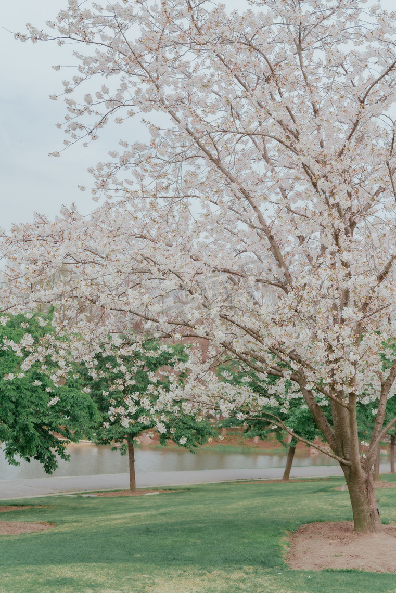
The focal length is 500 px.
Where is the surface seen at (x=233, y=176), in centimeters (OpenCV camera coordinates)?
(59, -197, 817)

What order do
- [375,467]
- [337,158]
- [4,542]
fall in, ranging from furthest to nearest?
[375,467], [4,542], [337,158]

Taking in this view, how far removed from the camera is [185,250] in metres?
8.04

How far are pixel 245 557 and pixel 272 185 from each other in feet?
18.7

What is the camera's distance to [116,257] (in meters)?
6.90

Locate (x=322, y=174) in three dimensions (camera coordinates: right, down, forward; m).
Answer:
(1.84, -1.80, 7.35)

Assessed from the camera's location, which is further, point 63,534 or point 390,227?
point 63,534

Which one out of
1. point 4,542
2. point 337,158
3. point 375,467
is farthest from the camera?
point 375,467

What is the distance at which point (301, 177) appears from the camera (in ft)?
23.9

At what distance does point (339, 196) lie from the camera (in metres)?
7.01

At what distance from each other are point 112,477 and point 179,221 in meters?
18.5

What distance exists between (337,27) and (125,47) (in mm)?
3315

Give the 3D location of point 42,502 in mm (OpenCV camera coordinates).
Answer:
(-4712, 6270, 15100)

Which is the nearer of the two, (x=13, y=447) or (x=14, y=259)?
(x=14, y=259)

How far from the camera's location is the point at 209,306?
6893 mm

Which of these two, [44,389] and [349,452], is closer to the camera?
[349,452]

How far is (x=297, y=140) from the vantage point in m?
7.37

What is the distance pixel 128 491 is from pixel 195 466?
11.5m

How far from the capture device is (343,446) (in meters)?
7.83

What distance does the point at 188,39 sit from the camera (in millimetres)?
7233

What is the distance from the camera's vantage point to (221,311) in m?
7.33

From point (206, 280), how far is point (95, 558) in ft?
14.0

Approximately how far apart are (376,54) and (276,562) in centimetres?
752
